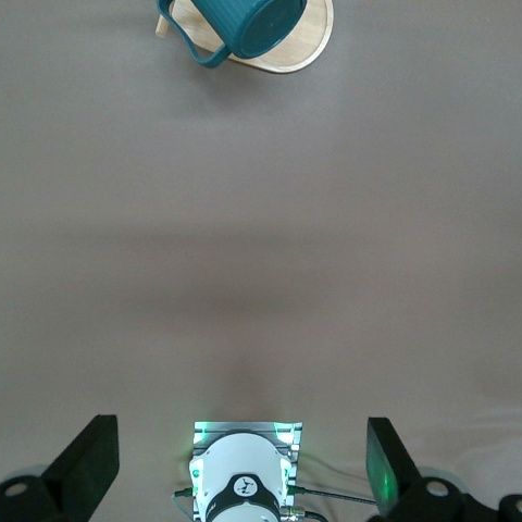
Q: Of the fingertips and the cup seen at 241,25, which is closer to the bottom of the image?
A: the fingertips
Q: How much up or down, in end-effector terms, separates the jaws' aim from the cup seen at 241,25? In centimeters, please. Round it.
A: 23cm up
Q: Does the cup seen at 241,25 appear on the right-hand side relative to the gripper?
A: no
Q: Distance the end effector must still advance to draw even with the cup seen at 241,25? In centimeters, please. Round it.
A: ~17cm
